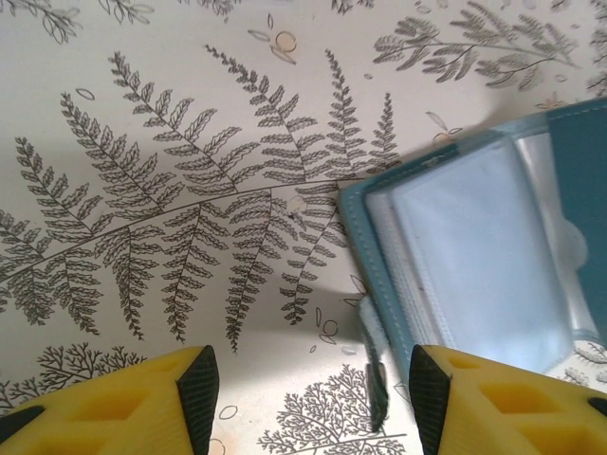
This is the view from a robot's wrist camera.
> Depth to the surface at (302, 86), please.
13 centimetres
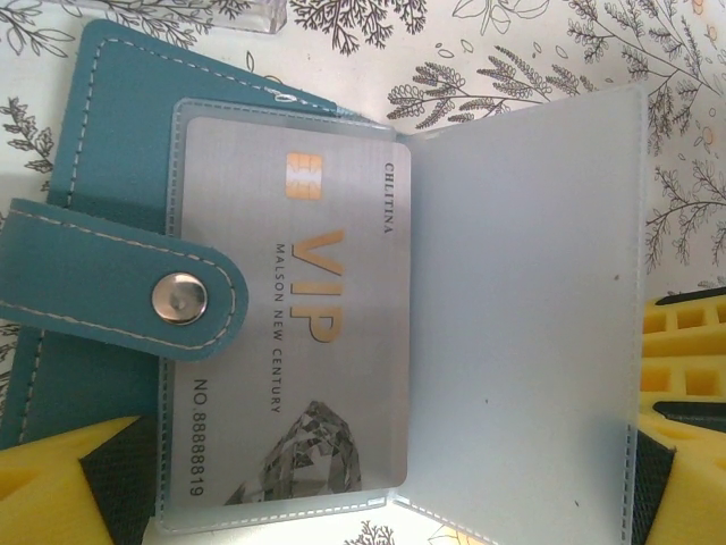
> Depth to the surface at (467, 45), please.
15 centimetres
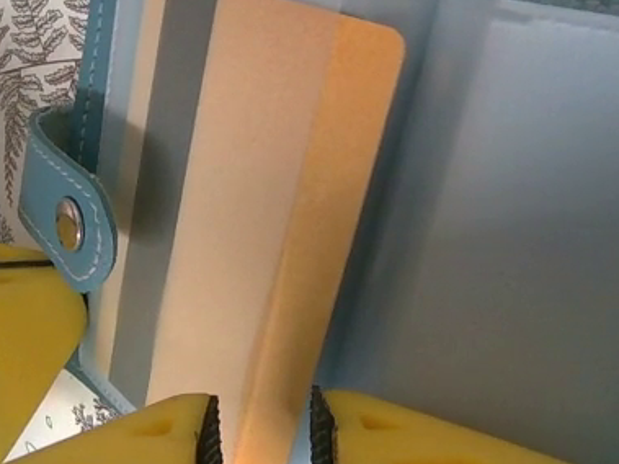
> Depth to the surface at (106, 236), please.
11 centimetres
